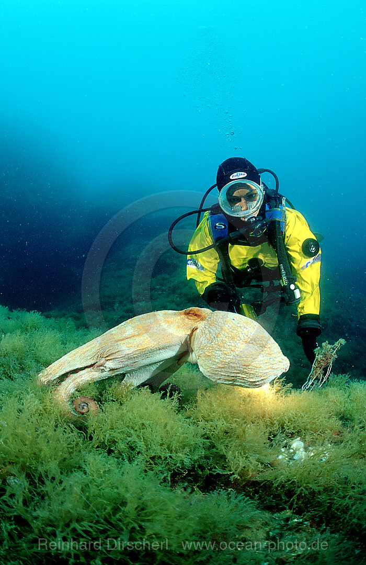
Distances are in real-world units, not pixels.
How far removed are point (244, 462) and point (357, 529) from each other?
75 cm

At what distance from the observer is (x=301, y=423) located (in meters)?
2.72

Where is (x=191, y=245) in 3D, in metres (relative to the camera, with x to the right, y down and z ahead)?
(0.17, -0.72, 5.33)

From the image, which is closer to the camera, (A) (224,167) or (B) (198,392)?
(B) (198,392)

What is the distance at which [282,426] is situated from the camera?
9.05 feet

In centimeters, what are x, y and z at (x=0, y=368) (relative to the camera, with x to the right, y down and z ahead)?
(-257, 120, 392)

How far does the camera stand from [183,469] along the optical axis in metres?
2.21

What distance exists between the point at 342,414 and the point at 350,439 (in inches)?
36.7

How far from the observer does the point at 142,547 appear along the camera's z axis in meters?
1.47

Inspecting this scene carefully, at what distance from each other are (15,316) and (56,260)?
22.2m

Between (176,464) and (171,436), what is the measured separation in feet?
0.64

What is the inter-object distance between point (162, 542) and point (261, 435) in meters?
1.13

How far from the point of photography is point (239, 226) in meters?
4.51

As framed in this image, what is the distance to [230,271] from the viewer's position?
5.03 m

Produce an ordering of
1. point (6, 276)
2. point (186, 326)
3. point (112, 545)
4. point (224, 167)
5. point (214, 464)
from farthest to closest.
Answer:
point (6, 276)
point (224, 167)
point (186, 326)
point (214, 464)
point (112, 545)

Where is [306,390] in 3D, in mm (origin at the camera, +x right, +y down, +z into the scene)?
(1545, 1355, 3492)

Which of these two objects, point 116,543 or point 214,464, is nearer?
point 116,543

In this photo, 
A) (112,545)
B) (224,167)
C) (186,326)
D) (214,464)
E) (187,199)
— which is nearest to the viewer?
(112,545)

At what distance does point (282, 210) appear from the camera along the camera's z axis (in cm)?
437

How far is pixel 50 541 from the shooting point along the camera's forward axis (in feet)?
4.85

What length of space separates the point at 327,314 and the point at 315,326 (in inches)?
320

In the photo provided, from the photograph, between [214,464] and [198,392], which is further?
[198,392]

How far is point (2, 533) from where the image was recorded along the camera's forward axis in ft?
5.00
